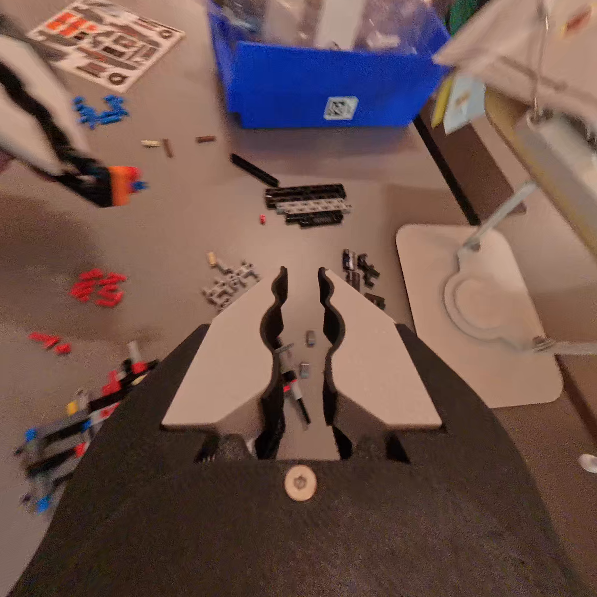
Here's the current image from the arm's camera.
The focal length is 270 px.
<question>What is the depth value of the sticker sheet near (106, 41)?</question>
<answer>38.1 cm</answer>
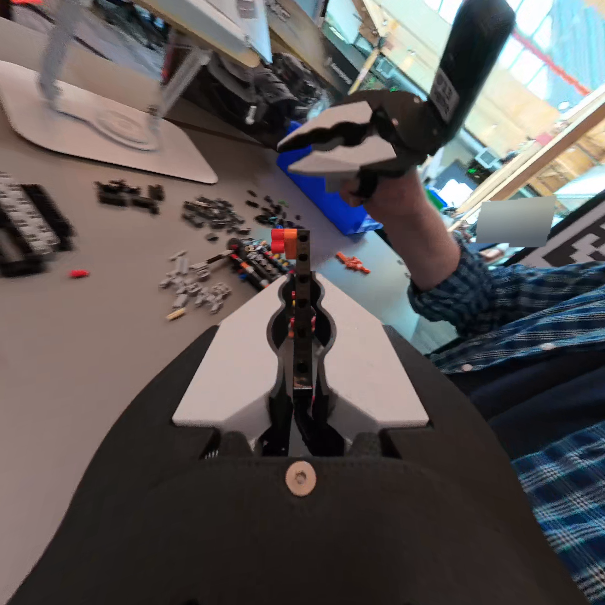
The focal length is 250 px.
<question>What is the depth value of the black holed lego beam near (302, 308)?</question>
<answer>13.3 cm</answer>
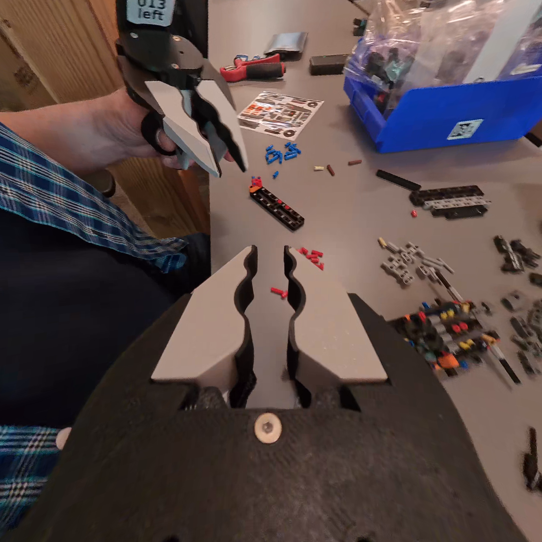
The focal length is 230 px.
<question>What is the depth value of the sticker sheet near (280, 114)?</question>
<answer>48.9 cm</answer>
